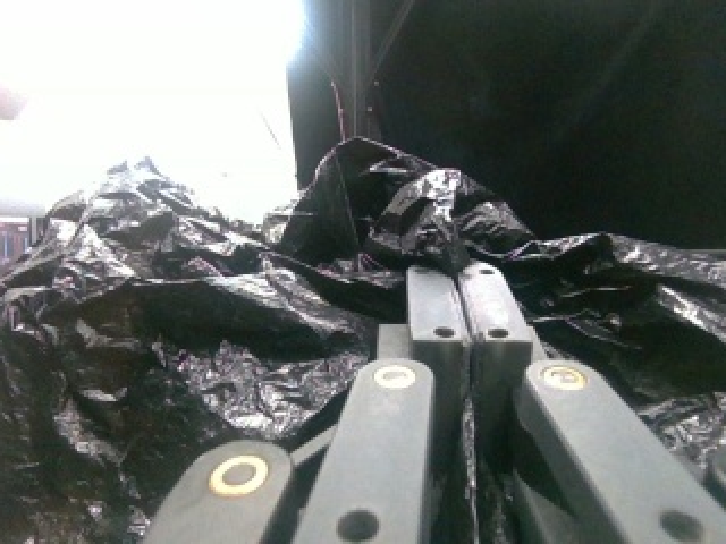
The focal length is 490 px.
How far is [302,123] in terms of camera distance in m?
1.53

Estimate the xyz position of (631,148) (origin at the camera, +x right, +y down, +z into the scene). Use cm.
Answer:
(59.1, -27.2, 103.5)

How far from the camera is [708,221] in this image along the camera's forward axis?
0.93 metres

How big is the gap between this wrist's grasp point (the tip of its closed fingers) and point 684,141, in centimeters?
107.8

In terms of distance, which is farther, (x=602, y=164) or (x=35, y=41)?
(x=35, y=41)

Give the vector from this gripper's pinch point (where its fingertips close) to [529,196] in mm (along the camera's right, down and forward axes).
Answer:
(428, -210, 1171)

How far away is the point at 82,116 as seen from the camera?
2722 millimetres

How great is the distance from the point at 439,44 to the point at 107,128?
207.2 centimetres

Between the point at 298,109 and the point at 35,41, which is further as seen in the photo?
the point at 35,41

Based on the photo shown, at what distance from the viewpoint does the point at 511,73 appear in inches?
49.53

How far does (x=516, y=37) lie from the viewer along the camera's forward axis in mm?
1231

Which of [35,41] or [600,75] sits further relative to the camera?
[35,41]

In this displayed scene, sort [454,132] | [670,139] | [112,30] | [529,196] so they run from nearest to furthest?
[670,139]
[529,196]
[454,132]
[112,30]

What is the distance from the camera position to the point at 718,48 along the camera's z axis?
87.2 cm

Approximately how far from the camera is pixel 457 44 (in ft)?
4.53

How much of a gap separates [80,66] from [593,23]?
8.433 feet

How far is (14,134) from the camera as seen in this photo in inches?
75.51

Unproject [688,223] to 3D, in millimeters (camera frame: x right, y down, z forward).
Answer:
(672, -101, 962)

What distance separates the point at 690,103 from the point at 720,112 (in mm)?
59

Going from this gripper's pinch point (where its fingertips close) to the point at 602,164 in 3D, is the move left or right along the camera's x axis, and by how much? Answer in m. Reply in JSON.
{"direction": "right", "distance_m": 0.536}

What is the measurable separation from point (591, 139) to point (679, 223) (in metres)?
0.28

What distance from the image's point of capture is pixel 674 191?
0.97 metres

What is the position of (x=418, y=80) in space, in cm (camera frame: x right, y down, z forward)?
(17.3, -58.9, 150.3)

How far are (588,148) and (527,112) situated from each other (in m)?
0.20

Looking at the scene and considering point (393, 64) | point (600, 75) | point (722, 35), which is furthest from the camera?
point (393, 64)

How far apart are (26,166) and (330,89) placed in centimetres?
122.5
